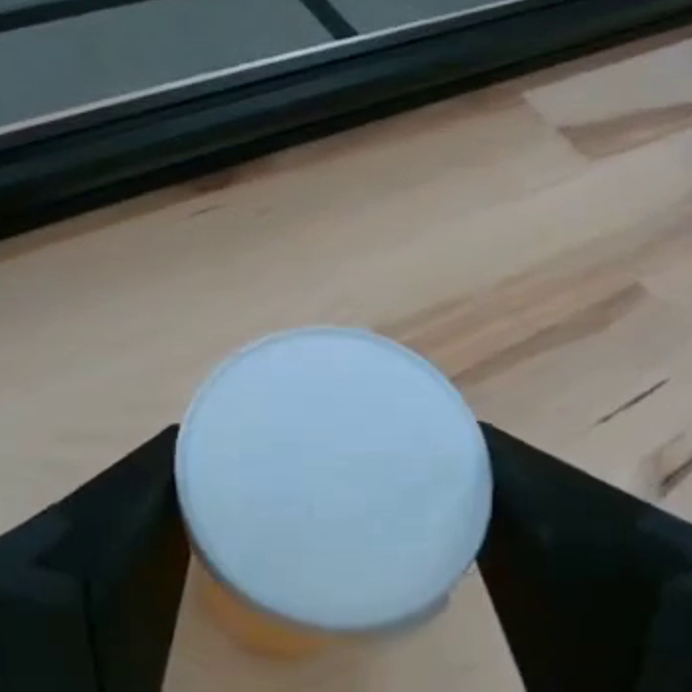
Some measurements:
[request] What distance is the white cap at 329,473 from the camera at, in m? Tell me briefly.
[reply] From where the picture was taken, the white cap at 329,473 is about 0.086 metres away.
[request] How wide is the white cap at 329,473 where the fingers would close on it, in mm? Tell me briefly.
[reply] A grasp on the white cap at 329,473 requires a jaw opening of about 43 millimetres.
